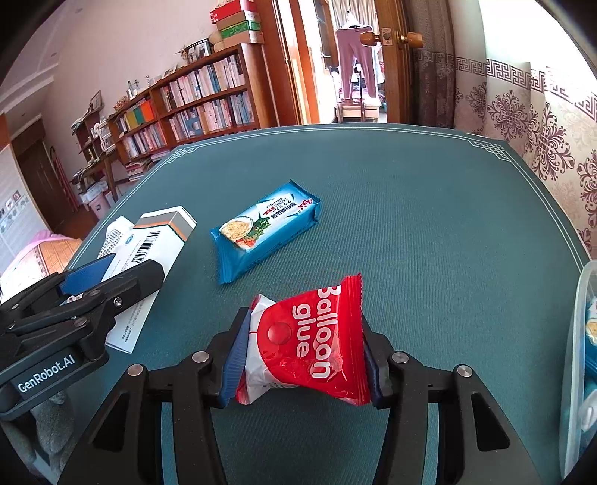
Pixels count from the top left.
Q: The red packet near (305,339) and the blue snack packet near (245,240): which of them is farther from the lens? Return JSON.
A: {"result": "blue snack packet"}
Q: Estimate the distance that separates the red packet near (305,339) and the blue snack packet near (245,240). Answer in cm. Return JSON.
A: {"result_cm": 10.0}
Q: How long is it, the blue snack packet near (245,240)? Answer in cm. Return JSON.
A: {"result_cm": 9.6}
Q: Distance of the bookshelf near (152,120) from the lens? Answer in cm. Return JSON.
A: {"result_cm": 128.8}
